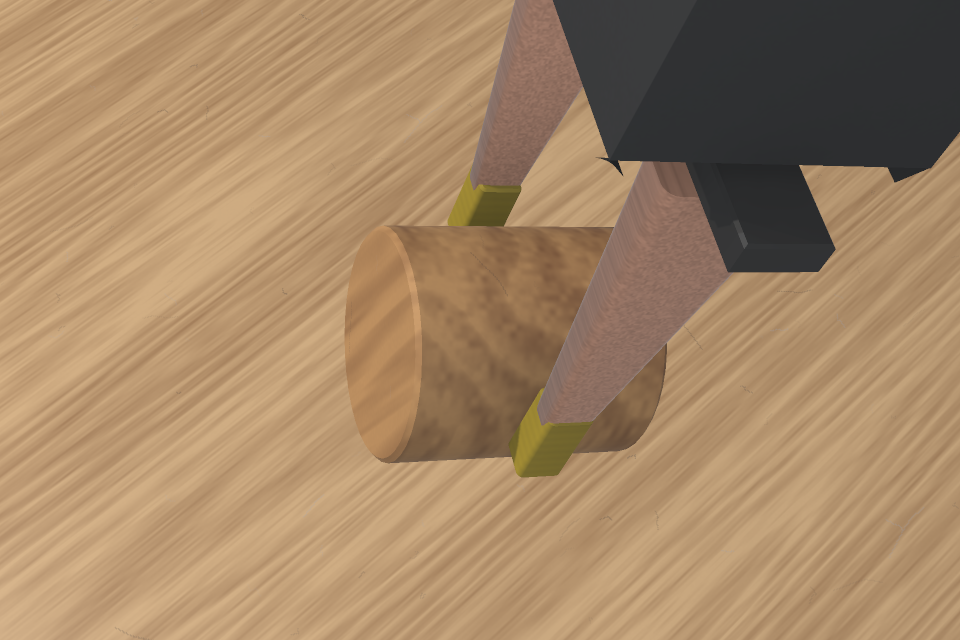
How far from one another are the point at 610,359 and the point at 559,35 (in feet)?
0.185

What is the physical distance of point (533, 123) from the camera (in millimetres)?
279

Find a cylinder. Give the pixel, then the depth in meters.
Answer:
(472, 339), 0.268 meters

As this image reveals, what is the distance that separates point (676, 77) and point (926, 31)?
0.103 feet

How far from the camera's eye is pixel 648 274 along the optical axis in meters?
0.226

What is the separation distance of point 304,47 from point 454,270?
1.004ft

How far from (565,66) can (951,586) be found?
0.259 meters

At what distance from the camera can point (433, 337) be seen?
0.266 metres

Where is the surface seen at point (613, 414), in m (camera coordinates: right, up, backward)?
(0.024, -0.017, -0.283)

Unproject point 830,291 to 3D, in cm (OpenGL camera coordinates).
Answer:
(11.5, 0.9, -51.2)

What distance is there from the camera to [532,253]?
28.0cm

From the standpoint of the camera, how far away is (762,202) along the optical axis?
204 millimetres

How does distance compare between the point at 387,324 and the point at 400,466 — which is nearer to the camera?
the point at 387,324

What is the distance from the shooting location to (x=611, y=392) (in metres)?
0.257

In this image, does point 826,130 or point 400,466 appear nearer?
point 826,130

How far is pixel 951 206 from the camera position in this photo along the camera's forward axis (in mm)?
532

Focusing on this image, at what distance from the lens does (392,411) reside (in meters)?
0.277

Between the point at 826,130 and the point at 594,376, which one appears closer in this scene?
the point at 826,130
